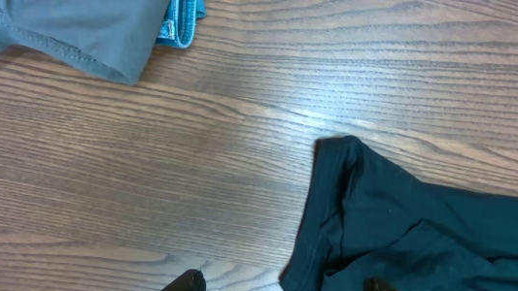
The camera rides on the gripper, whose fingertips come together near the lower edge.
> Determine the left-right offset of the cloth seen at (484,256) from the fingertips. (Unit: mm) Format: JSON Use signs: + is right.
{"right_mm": 208}
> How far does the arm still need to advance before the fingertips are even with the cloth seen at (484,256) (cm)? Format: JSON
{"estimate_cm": 18.7}
